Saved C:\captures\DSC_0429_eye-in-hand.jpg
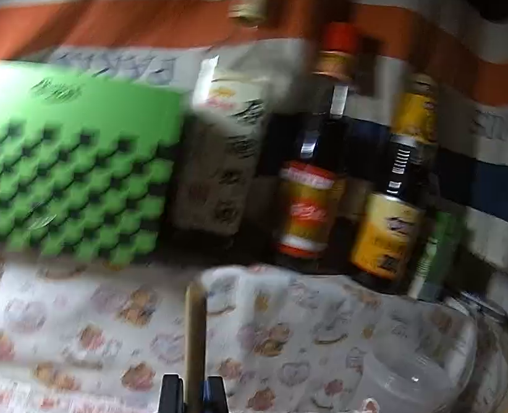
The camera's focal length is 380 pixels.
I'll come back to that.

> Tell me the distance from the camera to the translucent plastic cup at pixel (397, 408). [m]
0.293 m.
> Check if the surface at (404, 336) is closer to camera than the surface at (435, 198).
Yes.
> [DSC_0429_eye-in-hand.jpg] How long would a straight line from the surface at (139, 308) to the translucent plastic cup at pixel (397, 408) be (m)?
0.250 m.
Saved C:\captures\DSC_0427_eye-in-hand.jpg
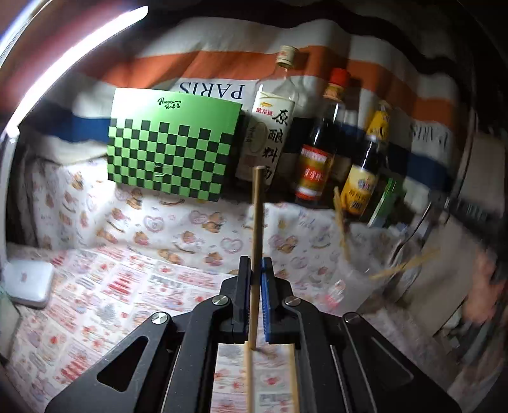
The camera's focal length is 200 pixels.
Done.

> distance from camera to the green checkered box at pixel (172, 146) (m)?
0.218 m.
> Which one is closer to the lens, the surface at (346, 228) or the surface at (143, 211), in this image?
The surface at (143, 211).
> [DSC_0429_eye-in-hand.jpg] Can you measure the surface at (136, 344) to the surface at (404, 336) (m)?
0.292 m.
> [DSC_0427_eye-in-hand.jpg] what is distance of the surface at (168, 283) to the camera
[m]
0.280 m.
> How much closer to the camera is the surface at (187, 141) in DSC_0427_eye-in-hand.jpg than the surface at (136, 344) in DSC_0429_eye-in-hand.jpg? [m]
0.086 m.
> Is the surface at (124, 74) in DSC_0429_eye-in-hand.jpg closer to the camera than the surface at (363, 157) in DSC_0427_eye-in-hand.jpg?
No.
